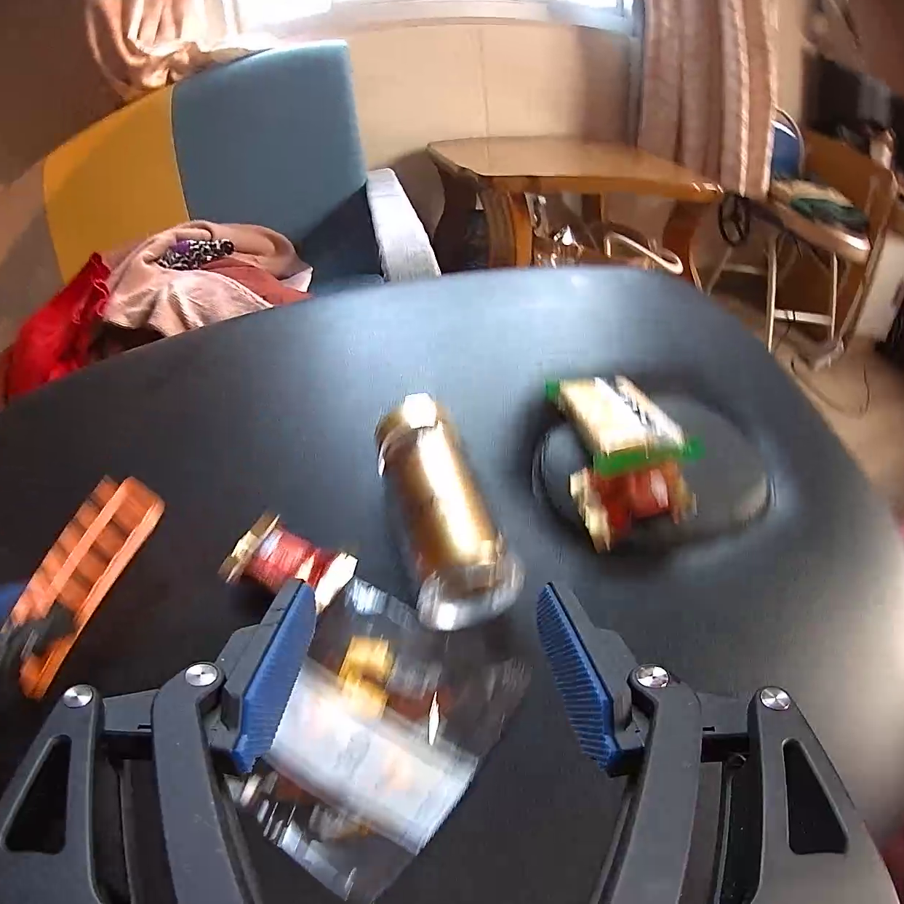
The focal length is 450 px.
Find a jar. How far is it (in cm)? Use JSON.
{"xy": [444, 512], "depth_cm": 19.2}
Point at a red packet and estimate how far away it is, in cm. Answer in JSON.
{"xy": [288, 559], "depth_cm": 20.8}
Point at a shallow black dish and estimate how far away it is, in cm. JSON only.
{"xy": [732, 483], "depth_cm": 22.9}
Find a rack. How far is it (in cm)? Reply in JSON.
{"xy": [92, 556], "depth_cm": 18.6}
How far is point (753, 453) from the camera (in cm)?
24.2
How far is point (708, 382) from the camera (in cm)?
29.2
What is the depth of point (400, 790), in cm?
14.7
